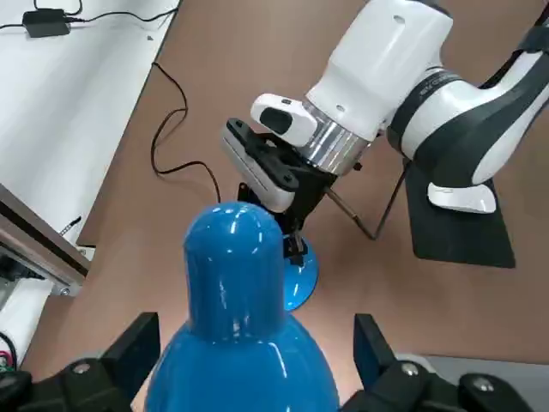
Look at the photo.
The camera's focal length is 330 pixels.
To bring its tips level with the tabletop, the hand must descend 31.2 cm.
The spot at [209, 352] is 32.7 cm above the tabletop.
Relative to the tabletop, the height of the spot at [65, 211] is 0.0 cm.
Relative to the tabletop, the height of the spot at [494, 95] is 26.9 cm.
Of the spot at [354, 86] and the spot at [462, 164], the spot at [354, 86] is higher.
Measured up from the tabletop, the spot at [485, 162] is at 23.2 cm.
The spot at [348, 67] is 27.8 cm above the tabletop.
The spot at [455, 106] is 25.5 cm above the tabletop.
